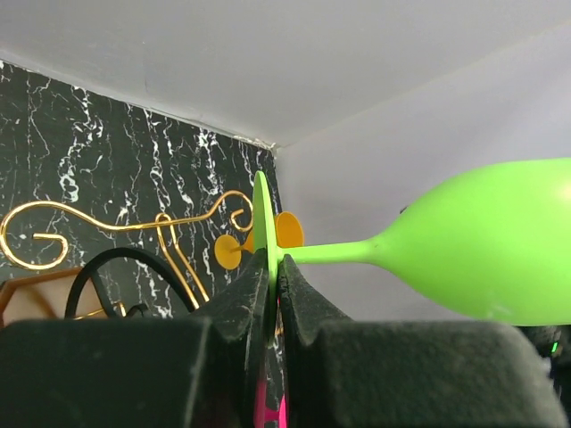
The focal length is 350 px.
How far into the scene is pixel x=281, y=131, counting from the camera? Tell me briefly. Looks like 932 mm.
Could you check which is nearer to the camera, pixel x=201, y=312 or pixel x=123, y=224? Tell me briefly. It looks like pixel x=201, y=312 is nearer.
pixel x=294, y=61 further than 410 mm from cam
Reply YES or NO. YES.
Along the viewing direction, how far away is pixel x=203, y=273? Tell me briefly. Estimated at 672 mm.
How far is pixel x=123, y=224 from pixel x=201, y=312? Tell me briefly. About 538 mm apart.
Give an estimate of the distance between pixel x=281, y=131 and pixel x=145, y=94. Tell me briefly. Looks like 377 mm.
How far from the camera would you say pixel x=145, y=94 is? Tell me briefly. Its depth is about 657 mm.
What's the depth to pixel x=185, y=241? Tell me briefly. Close to 657 mm.
